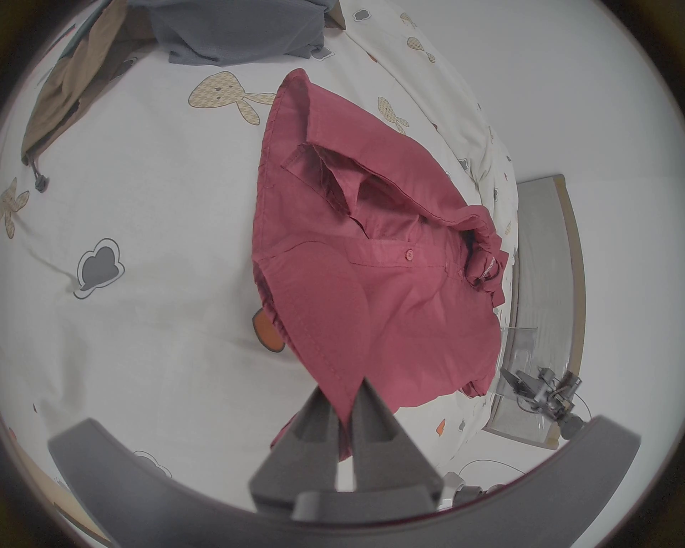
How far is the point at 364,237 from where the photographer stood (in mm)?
174

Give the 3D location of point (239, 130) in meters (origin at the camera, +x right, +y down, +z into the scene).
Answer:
(-0.089, -0.125, 0.120)

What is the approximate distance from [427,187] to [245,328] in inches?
9.03

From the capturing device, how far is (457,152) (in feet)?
1.20

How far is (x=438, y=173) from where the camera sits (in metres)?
0.20

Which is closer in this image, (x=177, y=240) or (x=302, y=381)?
(x=177, y=240)

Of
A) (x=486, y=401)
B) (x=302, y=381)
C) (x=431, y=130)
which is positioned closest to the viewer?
(x=302, y=381)

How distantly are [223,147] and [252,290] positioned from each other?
119mm

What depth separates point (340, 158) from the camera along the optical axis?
0.389 feet

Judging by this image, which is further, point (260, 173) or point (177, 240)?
point (260, 173)

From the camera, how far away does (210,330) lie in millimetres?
111

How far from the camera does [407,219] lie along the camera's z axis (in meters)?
0.20

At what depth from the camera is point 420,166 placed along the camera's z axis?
16.9cm

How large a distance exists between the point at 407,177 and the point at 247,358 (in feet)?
0.69

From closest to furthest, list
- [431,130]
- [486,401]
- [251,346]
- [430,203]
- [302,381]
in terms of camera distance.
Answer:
1. [251,346]
2. [302,381]
3. [430,203]
4. [431,130]
5. [486,401]

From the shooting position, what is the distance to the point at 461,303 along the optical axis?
0.30m

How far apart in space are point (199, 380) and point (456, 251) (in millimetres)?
401

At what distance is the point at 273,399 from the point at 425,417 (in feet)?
0.95

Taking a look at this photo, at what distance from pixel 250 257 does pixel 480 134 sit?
571 mm

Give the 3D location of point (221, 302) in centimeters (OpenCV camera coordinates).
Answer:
(-8.6, 1.9, 11.7)

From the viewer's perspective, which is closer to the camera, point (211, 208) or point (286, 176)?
point (211, 208)

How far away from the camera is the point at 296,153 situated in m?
0.14

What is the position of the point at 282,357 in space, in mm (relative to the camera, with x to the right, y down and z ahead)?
(-49, 68, 141)
